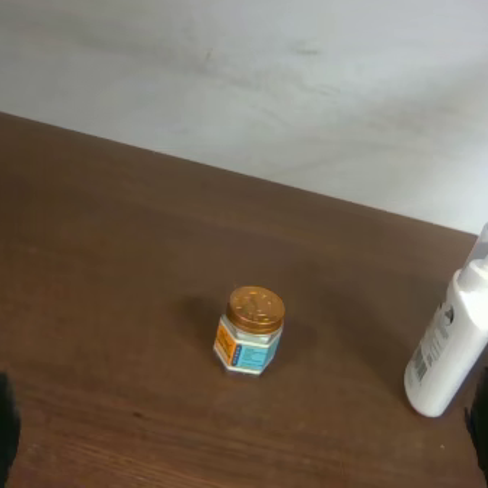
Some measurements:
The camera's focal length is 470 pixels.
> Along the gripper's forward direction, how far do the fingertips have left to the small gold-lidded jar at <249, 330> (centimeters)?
Roughly 17.2 centimeters ahead of the tips.
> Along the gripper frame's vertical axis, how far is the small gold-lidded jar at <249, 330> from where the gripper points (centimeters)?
For the arm to point straight at the small gold-lidded jar at <249, 330>, its up/down shift in gripper coordinates is 12.0 centimeters down.
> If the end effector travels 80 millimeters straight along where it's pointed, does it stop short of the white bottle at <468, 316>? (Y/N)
Y
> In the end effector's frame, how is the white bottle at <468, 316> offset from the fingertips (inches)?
In the end effector's own frame, reaching the white bottle at <468, 316> takes a move of 5.2 inches to the right, 3.9 inches down and 6.2 inches forward.
